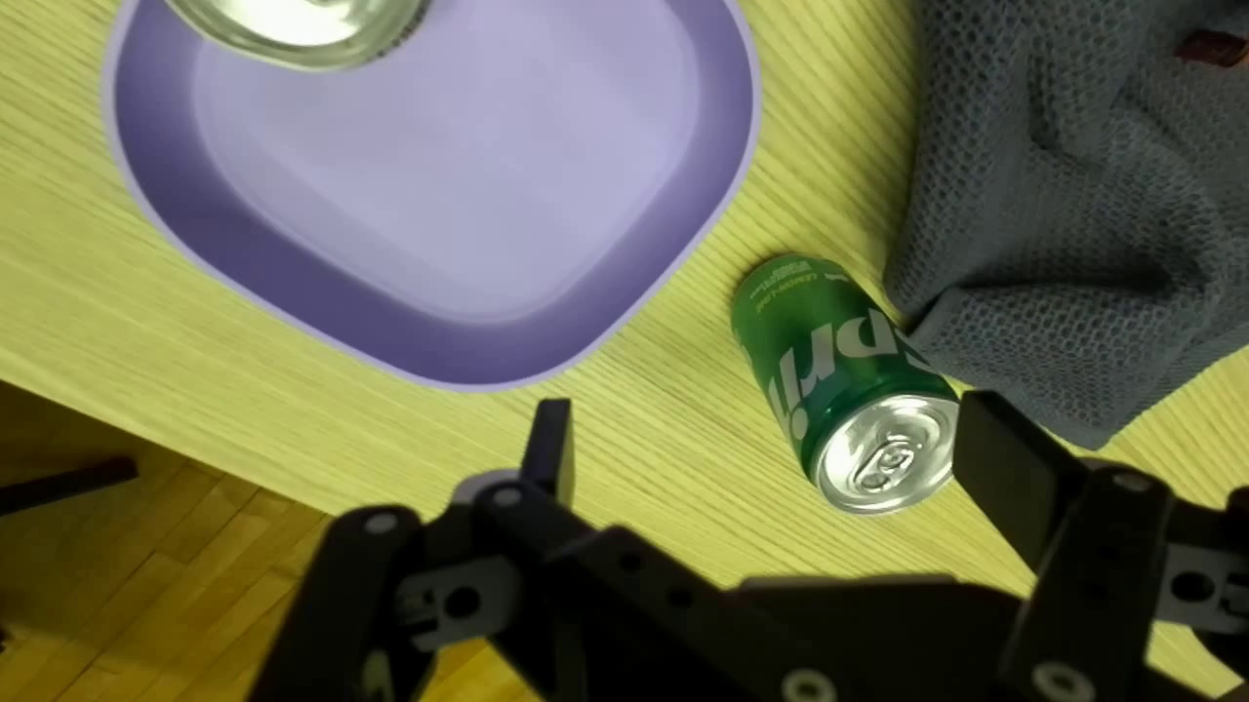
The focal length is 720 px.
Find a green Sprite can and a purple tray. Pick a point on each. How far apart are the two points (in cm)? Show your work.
Green Sprite can: pixel (865, 406), depth: about 23.9 cm
Purple tray: pixel (453, 198), depth: about 27.7 cm
Gap across the image: about 16.6 cm
Depth gap = 27.7 - 23.9 = 3.8 cm
Straight-line distance = sqrt(gap across the image^2 + depth gap^2) = sqrt(16.6^2 + 3.8^2) = 17.0 cm
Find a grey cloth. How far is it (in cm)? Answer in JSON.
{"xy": [1068, 271], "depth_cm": 31.6}
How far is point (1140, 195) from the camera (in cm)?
29.0
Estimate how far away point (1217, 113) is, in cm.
28.4
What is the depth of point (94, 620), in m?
1.400
